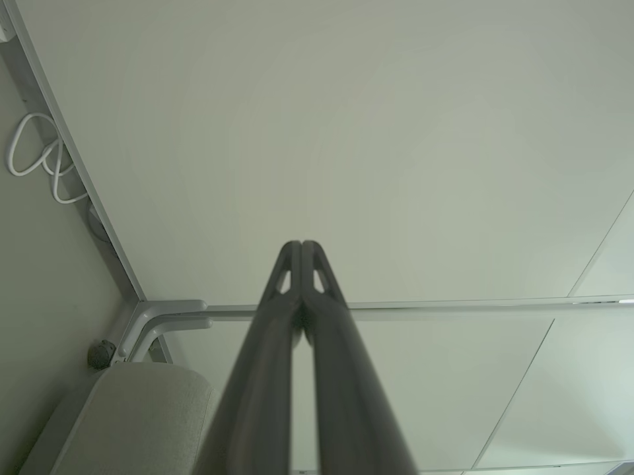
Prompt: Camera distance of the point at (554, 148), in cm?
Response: It's about 64.2 centimetres away.

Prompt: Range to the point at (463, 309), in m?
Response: 0.898 metres, roughly.

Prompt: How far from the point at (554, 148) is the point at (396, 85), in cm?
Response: I'd say 35.7 centimetres.

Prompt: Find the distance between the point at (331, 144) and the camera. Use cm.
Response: It's about 62.9 centimetres away.

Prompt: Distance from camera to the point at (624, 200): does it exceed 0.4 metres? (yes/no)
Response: yes

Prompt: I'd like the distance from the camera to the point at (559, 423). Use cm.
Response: 127.8 centimetres from the camera.

